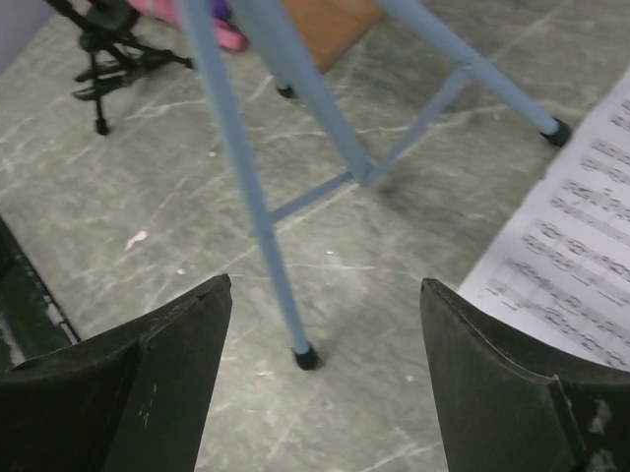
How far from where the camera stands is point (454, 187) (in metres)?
0.383

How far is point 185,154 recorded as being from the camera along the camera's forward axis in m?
0.527

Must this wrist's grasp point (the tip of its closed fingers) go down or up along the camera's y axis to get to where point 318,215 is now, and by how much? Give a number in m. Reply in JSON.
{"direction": "up", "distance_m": 0.038}

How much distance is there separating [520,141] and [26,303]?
23.33 inches

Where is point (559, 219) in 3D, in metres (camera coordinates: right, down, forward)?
(0.199, -0.013, 0.335)

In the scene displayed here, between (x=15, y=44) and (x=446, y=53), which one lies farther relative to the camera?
(x=15, y=44)

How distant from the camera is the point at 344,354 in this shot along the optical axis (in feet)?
1.219

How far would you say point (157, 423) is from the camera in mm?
94

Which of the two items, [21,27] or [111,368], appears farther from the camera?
[21,27]

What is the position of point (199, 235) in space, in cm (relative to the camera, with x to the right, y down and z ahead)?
(-12.6, -0.1, 47.7)

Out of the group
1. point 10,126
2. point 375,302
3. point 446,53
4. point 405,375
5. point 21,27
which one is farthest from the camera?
point 21,27

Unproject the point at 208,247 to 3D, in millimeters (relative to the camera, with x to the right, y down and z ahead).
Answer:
(-114, 12, 467)

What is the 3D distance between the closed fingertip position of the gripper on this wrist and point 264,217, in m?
0.121

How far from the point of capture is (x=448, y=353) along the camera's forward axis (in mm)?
108

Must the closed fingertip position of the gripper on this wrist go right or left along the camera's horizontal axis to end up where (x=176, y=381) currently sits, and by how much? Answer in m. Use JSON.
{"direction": "left", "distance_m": 0.036}

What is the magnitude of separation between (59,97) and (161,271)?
387 millimetres

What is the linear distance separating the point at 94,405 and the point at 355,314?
1.049ft

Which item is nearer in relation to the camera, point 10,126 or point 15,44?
point 10,126

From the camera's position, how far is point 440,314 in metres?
0.118

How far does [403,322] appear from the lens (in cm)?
36.1

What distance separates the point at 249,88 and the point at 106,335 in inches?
18.61

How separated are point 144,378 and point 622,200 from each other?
1.213ft

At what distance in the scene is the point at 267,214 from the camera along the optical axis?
0.858ft

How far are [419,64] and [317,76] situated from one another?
221mm

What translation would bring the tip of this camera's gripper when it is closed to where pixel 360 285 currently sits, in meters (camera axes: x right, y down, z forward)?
(0.039, 0.027, 0.237)

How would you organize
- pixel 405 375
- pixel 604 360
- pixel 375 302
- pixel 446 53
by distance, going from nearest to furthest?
1. pixel 446 53
2. pixel 604 360
3. pixel 405 375
4. pixel 375 302

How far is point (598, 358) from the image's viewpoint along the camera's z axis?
0.970 ft
